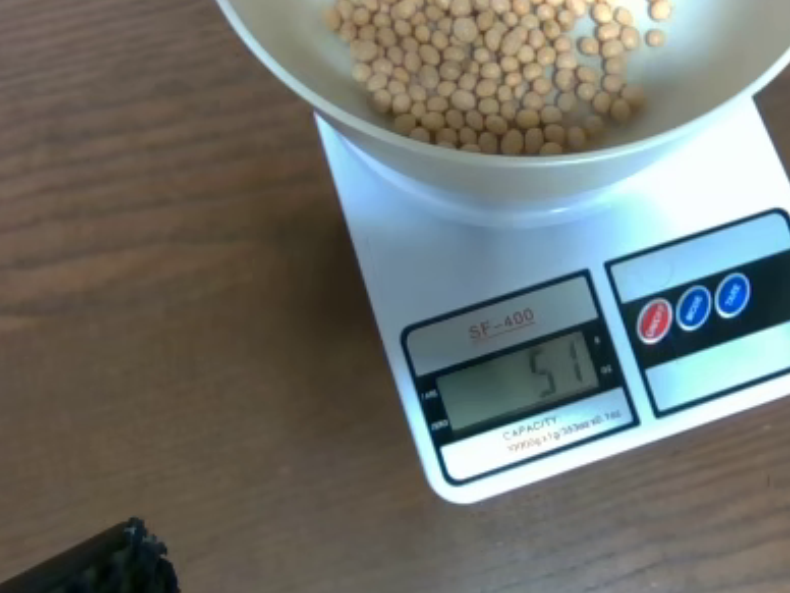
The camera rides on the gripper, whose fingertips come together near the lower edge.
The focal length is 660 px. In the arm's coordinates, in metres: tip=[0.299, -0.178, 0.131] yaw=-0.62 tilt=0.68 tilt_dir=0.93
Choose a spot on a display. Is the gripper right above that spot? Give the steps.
Display: at (542, 373)
Going straight down, the gripper lands at: (474, 518)
Gap right in the image ≈ 0.022 m
Gap up in the image ≈ 0.048 m
Image right, in the arm's axes = (cos(yaw), sin(yaw)) = (cos(-0.62), sin(-0.62)) = (0.814, -0.581)
Image up, in the arm's axes = (-sin(yaw), cos(yaw)) = (0.581, 0.814)
Move = gap right × image right + gap up × image up = 0.022 × (0.814, -0.581) + 0.048 × (0.581, 0.814) = (0.046, 0.026) m
Goal = tip + move = (0.299, -0.178) + (0.046, 0.026) = (0.345, -0.152) m
Length of the move = √(0.046² + 0.026²) = 0.053 m
Lined up (within 0.02 m)? 0.053 ≥ 0.02, so no
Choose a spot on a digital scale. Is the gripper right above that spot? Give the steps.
Digital scale: at (599, 320)
Going straight down, the gripper lands at: (474, 518)
Gap right in the image ≈ 0.042 m
Gap up in the image ≈ 0.065 m
Image right, in the arm's axes = (cos(yaw), sin(yaw)) = (cos(-0.62), sin(-0.62)) = (0.814, -0.581)
Image up, in the arm's axes = (-sin(yaw), cos(yaw)) = (0.581, 0.814)
Move = gap right × image right + gap up × image up = 0.042 × (0.814, -0.581) + 0.065 × (0.581, 0.814) = (0.072, 0.029) m
Goal = tip + move = (0.299, -0.178) + (0.072, 0.029) = (0.371, -0.149) m
Length of the move = √(0.072² + 0.029²) = 0.078 m
Lined up (within 0.02 m)? 0.078 ≥ 0.02, so no
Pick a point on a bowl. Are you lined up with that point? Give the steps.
Bowl: at (750, 7)
Going straight down, the gripper lands at: (474, 518)
Gap right in the image ≈ 0.077 m
Gap up in the image ≈ 0.146 m
Image right, in the arm's axes = (cos(yaw), sin(yaw)) = (cos(-0.62), sin(-0.62)) = (0.814, -0.581)
Image up, in the arm's axes = (-sin(yaw), cos(yaw)) = (0.581, 0.814)
Move = gap right × image right + gap up × image up = 0.077 × (0.814, -0.581) + 0.146 × (0.581, 0.814) = (0.148, 0.074) m
Goal = tip + move = (0.299, -0.178) + (0.148, 0.074) = (0.447, -0.104) m
Length of the move = √(0.148² + 0.074²) = 0.165 m
Lined up (within 0.02 m)? 0.165 ≥ 0.02, so no
